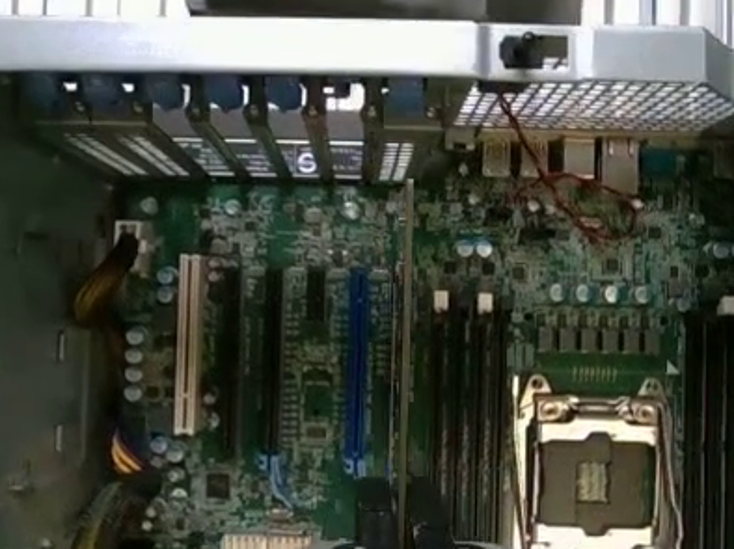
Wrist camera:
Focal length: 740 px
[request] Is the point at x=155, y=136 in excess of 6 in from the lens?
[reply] Yes
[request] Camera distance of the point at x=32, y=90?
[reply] 9.5 in
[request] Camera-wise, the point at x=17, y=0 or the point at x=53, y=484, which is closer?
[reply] The point at x=53, y=484
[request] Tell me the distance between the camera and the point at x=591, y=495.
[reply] 14.0 in
